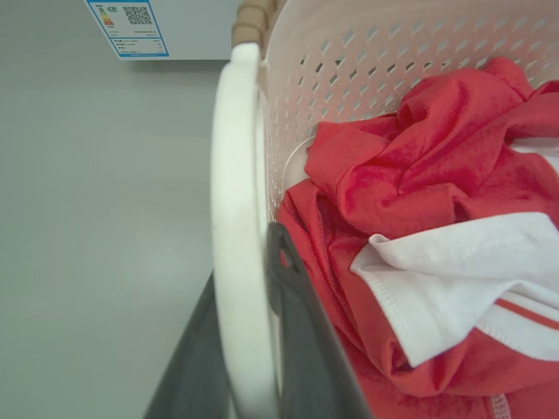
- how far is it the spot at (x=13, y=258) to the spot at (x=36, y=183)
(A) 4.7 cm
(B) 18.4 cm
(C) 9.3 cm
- C
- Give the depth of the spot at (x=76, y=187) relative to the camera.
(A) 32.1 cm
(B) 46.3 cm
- A
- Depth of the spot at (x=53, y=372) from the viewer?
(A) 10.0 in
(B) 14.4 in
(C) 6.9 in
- A
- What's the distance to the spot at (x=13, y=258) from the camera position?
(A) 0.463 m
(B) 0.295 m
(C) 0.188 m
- B
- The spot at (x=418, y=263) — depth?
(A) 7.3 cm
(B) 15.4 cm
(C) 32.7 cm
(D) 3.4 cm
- B
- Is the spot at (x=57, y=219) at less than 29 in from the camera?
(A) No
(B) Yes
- B
